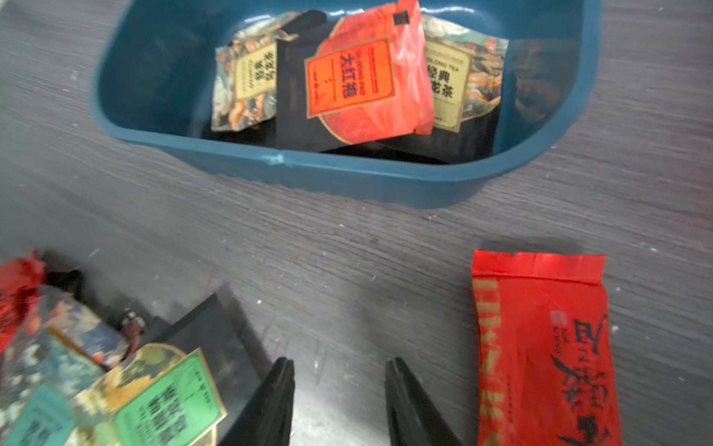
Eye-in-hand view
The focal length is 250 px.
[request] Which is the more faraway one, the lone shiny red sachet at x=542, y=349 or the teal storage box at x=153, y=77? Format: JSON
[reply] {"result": "teal storage box"}
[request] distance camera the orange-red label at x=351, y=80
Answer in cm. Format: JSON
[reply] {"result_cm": 13}
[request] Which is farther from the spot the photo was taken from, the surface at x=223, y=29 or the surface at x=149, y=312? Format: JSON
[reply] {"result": "surface at x=223, y=29"}
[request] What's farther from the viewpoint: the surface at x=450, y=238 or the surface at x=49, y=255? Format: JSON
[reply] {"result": "surface at x=49, y=255"}
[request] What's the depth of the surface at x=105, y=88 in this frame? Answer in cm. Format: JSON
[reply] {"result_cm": 14}
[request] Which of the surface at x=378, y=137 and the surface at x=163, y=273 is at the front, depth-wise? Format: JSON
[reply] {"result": "surface at x=378, y=137"}
